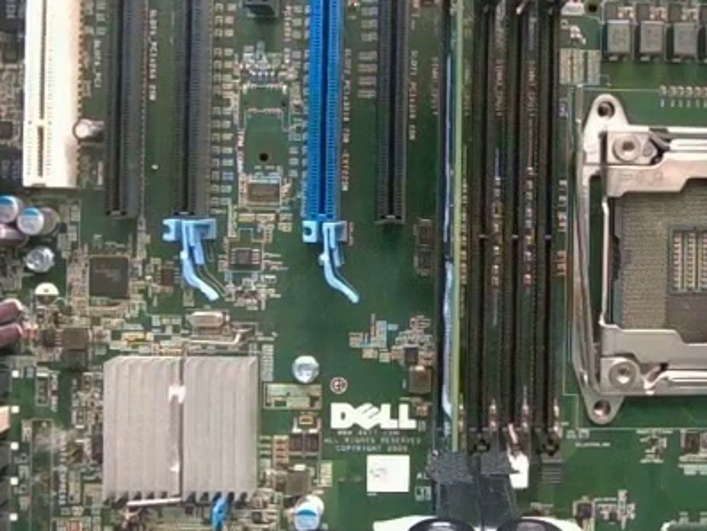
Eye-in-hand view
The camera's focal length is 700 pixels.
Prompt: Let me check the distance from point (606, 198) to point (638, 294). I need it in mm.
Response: about 32mm

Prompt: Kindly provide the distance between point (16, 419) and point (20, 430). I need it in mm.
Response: about 4mm

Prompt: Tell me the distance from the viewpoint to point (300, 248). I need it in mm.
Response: about 225mm

